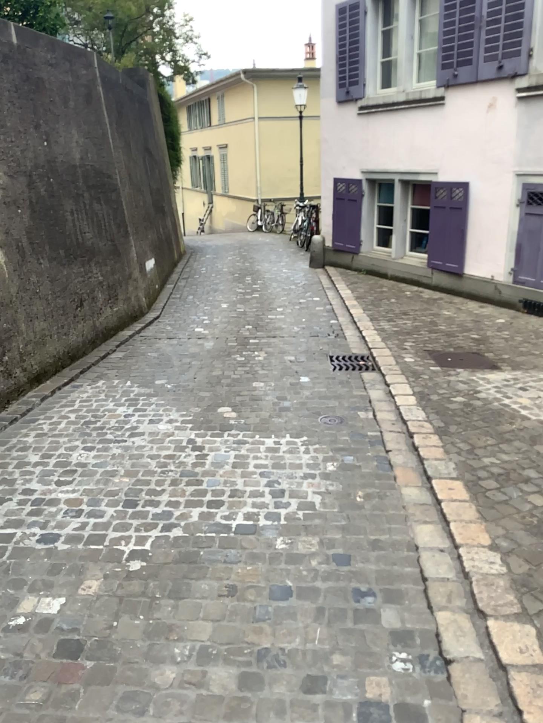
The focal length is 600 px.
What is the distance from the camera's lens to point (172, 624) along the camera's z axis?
6.91ft

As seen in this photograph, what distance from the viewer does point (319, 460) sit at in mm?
3346

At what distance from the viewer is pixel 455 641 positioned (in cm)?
204

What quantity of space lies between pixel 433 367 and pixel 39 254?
3267 millimetres

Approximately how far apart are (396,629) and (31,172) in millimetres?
4159

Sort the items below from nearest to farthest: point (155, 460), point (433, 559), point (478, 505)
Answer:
1. point (433, 559)
2. point (478, 505)
3. point (155, 460)

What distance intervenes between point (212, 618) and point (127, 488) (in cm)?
106

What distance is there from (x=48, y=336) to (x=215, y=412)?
164 centimetres

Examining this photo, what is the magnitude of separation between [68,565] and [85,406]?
181 cm

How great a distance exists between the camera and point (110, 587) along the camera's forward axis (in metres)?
2.29

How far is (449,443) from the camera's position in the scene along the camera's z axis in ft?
11.4

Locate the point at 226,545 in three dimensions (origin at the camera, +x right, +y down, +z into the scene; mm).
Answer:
(-189, 823, 2564)

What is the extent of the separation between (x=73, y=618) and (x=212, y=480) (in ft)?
3.63

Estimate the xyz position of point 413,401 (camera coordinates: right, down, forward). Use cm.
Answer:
(98, 33, 412)

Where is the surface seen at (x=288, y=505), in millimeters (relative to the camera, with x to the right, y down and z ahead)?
(88, 734, 2883)

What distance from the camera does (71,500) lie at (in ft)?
9.57

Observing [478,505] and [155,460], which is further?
[155,460]

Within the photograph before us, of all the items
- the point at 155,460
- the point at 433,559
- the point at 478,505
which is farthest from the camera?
the point at 155,460

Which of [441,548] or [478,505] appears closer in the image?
[441,548]

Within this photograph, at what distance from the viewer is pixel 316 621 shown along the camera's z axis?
213 centimetres

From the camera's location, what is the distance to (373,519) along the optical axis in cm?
276

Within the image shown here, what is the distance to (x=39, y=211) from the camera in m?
4.72

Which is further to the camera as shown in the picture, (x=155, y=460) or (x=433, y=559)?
(x=155, y=460)
